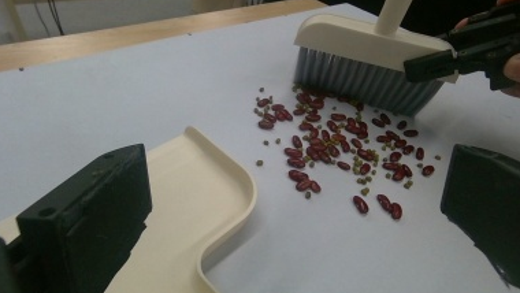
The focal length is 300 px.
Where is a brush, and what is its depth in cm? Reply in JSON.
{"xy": [353, 54], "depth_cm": 28.8}
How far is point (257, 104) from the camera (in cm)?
31.4
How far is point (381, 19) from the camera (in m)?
0.268
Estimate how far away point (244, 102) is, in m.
0.317
